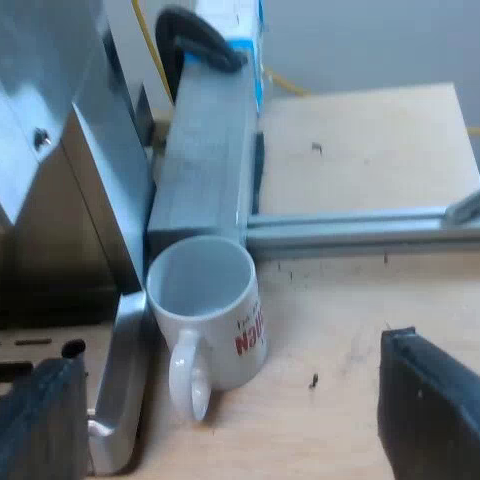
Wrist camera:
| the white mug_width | 7.4 centimetres |
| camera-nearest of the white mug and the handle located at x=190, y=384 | the handle |
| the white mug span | 12.1 centimetres |
